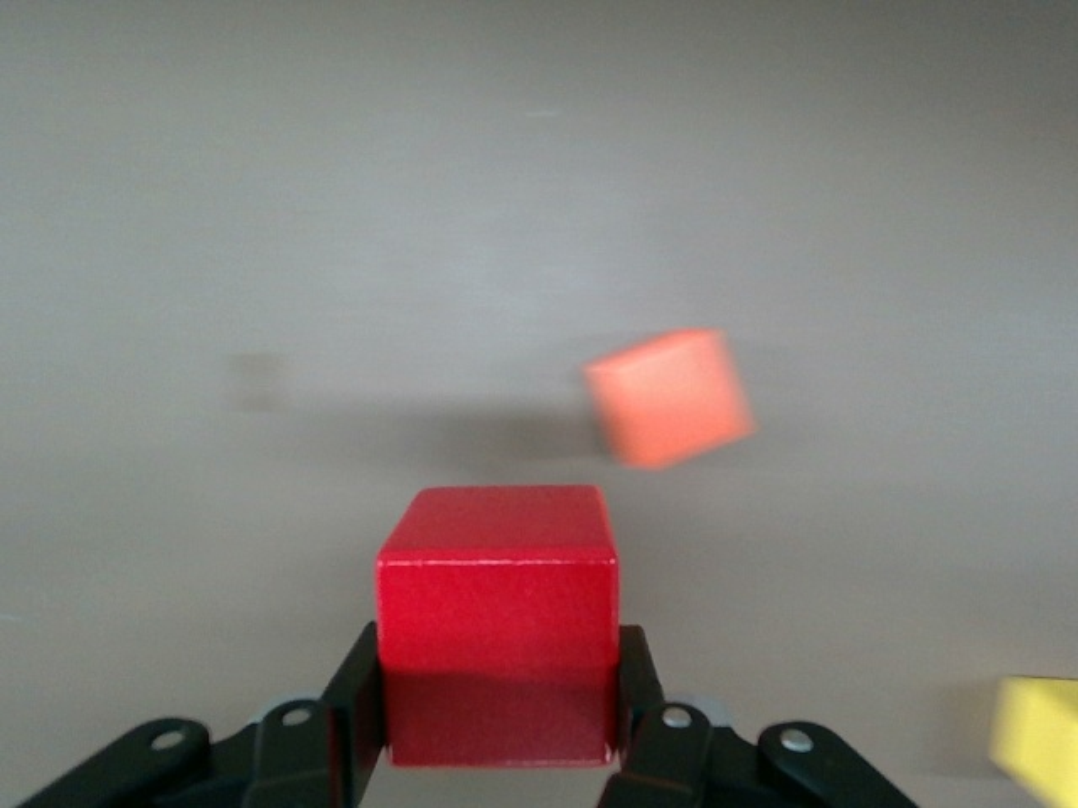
Question: Would a camera move just long enough to touch the block at (496, 573) be too short to touch the yellow cube at (1035, 733)?
Options: no | yes
Answer: yes

Question: Would the claim 'the yellow cube at (1035, 733) sits to the left of the block at (496, 573) from the camera's view' be a mistake?
Options: yes | no
Answer: yes

Question: Suppose a caption reads 'the yellow cube at (1035, 733) appears on the right side of the block at (496, 573)'. Is the caption in error?
Options: yes | no
Answer: no

Question: A rangefinder aimed at the yellow cube at (1035, 733) accidentally measured the block at (496, 573) instead. Is the resulting reading for the yellow cube at (1035, 733) too high or too low?
Options: too low | too high
Answer: too low

